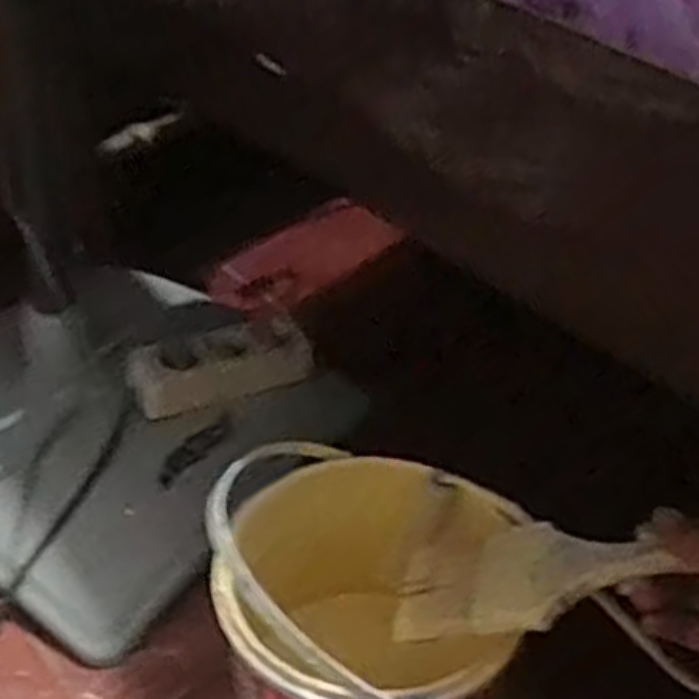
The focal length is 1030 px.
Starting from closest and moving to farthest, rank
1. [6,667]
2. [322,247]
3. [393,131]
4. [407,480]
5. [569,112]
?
[569,112] → [393,131] → [407,480] → [6,667] → [322,247]

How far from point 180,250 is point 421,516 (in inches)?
21.27

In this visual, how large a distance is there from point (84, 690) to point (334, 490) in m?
0.251

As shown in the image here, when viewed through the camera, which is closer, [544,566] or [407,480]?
[544,566]

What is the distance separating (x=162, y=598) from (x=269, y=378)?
0.201 meters

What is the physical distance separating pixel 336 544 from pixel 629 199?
29.6 centimetres

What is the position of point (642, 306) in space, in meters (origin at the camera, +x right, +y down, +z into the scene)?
(0.148, -0.021, 0.531)

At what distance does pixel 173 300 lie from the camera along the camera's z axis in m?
1.012

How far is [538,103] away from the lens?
0.520 m

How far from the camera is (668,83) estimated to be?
47.1 centimetres

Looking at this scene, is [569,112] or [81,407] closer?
[569,112]

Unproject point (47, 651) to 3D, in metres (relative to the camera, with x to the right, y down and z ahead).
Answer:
(-0.226, 0.226, 0.750)

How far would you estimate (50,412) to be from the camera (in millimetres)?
835

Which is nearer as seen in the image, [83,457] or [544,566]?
[544,566]

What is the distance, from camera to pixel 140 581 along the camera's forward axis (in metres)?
0.777

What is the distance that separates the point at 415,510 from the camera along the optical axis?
655 millimetres

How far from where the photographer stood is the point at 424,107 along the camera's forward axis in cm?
55.7

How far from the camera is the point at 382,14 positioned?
562 mm

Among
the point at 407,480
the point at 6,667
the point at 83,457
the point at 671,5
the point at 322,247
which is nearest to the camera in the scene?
the point at 671,5

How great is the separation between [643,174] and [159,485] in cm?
47.3

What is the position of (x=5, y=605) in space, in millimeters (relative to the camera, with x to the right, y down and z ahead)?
(-264, 196, 768)

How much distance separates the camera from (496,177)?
21.22 inches

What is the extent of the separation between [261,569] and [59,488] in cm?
22.1
